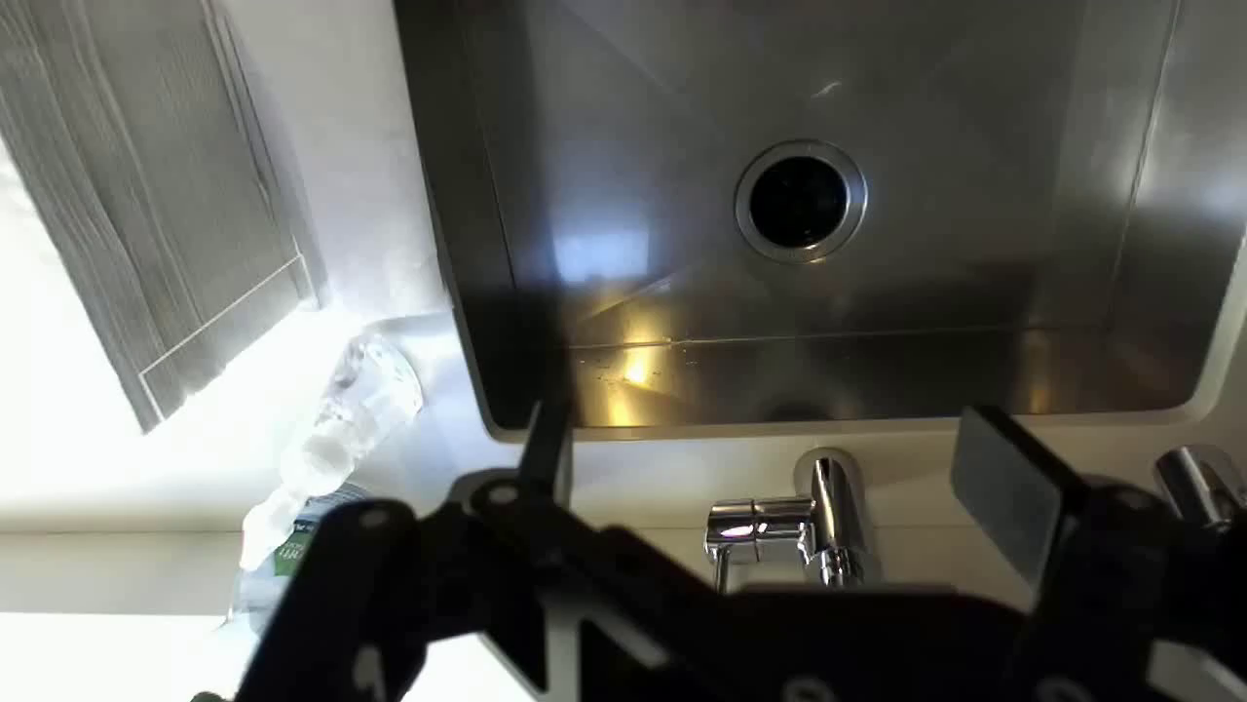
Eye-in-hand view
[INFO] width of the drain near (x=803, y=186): 11.7 cm
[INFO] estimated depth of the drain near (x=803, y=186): 65.5 cm
